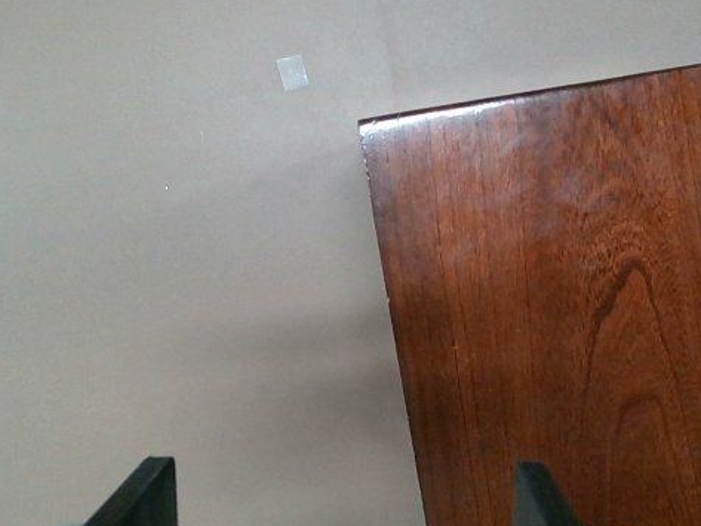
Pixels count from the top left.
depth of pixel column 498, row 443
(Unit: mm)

371

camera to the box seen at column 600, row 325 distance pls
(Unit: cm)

35.6

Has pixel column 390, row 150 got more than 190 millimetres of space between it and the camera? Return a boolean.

True

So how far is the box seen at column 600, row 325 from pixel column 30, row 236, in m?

0.532

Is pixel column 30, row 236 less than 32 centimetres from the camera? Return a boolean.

False

